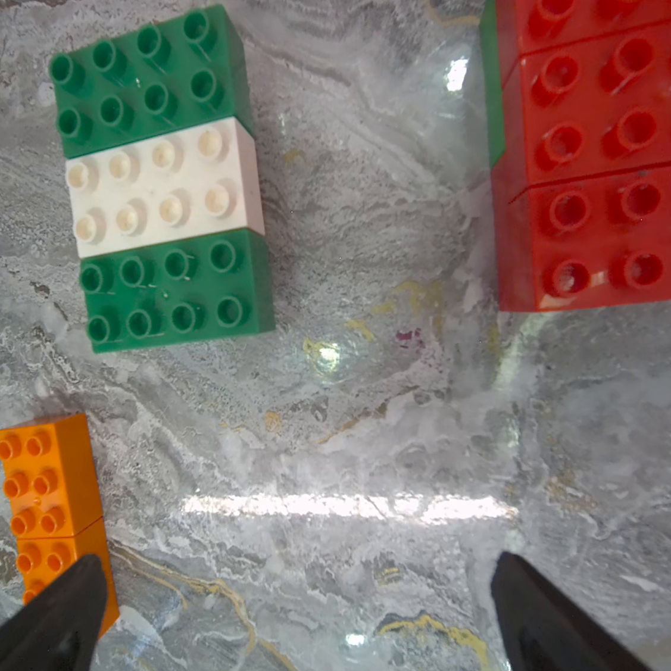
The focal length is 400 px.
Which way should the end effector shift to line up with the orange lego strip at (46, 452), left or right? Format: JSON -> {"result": "left"}
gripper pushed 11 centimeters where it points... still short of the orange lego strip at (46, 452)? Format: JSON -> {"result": false}
